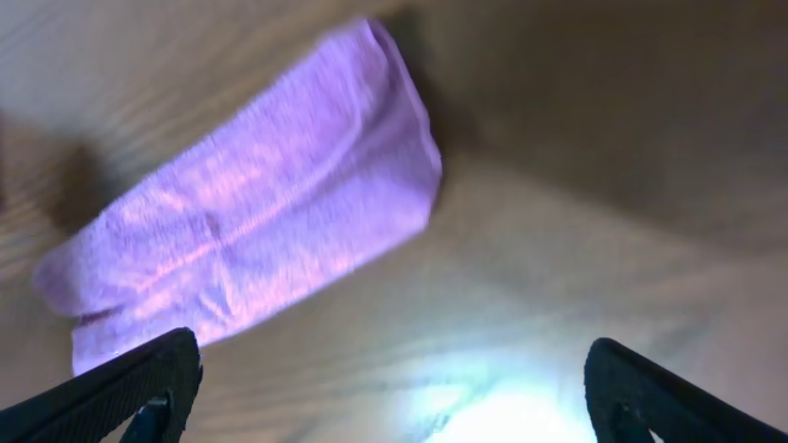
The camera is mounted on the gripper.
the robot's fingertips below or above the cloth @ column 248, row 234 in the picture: Below
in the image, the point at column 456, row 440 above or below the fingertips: Below
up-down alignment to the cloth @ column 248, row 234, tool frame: Down by 2.9 cm
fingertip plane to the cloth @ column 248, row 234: 12.7 cm
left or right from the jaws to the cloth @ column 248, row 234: Left
